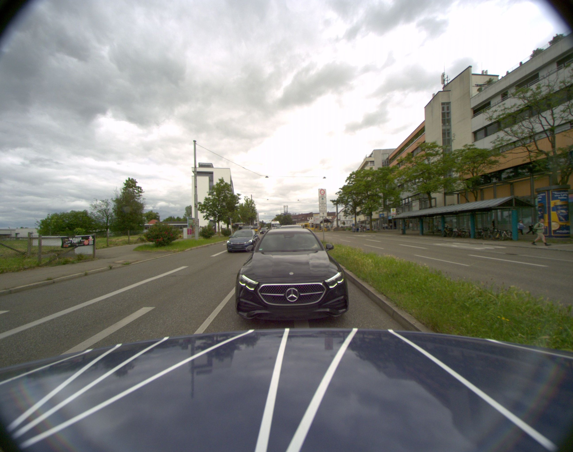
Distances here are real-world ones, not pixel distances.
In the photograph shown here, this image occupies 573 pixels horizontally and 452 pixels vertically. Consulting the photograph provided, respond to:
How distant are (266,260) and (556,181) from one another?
27.2 meters

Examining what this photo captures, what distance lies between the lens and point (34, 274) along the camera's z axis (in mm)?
7532

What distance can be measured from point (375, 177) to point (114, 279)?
37193 mm

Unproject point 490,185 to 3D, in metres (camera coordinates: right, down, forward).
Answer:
(27.12, -5.66, 26.91)

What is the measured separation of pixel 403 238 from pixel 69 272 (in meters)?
27.8

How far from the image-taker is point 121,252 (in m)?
14.5

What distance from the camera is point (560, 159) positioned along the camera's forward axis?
1571cm

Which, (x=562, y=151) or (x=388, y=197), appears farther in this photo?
(x=388, y=197)

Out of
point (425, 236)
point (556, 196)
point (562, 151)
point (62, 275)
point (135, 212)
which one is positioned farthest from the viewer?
point (135, 212)

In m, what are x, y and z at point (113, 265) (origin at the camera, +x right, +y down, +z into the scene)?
(-8.16, 1.76, 9.43)

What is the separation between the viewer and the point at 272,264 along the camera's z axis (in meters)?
3.77

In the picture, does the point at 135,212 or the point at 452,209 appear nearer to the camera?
the point at 452,209

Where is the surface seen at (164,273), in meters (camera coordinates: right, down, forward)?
(-4.82, 1.77, 7.87)

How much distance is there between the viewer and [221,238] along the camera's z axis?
1116 inches

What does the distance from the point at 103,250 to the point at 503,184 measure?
142 ft

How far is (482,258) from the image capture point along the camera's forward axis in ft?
34.9

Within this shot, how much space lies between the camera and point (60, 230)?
36165 mm

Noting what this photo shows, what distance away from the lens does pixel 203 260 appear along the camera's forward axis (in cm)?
1087

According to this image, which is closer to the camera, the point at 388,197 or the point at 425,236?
the point at 425,236

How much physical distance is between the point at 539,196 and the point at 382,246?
1255 centimetres

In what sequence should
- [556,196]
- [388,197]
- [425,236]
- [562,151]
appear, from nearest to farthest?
[556,196] → [562,151] → [425,236] → [388,197]

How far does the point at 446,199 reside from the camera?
34.5 meters

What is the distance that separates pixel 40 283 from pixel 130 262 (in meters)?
3.98
